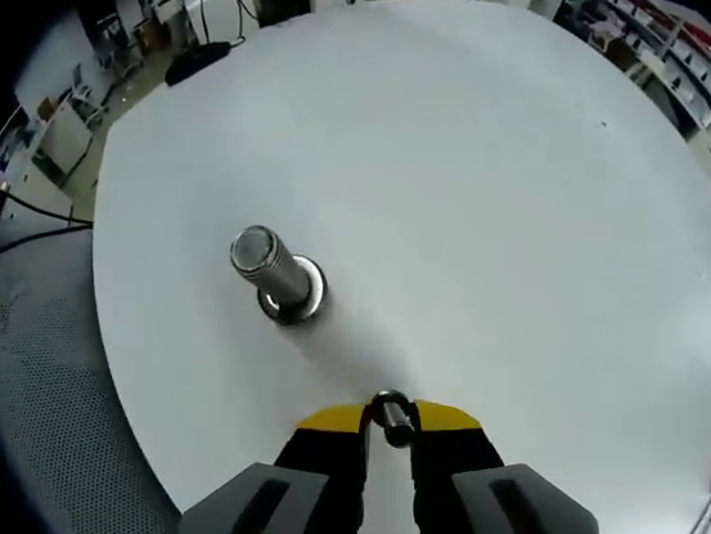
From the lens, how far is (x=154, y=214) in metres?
0.18

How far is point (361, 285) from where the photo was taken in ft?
0.49

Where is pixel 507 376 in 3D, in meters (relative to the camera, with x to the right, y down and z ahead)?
(0.084, 0.061, 0.126)

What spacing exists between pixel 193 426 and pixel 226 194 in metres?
0.16

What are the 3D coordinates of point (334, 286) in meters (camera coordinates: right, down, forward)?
(-0.011, 0.011, 0.150)

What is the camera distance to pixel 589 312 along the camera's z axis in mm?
133

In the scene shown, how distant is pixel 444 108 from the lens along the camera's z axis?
201 mm

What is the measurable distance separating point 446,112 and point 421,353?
0.641ft

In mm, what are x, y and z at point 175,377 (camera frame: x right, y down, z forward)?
(-117, 67, 135)

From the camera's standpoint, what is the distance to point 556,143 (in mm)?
188

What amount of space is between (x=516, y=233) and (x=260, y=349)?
173 mm

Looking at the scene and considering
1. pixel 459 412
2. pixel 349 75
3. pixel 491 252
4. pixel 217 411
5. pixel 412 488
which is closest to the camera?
pixel 459 412

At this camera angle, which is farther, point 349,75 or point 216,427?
point 349,75

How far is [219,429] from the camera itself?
0.406ft

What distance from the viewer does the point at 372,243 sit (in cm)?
15.8

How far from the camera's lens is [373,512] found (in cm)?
10.3

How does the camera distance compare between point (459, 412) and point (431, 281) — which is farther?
point (431, 281)

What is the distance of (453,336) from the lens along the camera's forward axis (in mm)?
136

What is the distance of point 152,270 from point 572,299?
0.977 ft

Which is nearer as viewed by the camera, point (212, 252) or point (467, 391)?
point (467, 391)

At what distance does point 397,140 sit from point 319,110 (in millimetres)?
77

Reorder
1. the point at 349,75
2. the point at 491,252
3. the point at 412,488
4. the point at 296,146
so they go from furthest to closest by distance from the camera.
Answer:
the point at 349,75 → the point at 296,146 → the point at 491,252 → the point at 412,488

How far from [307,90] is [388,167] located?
13.0 cm
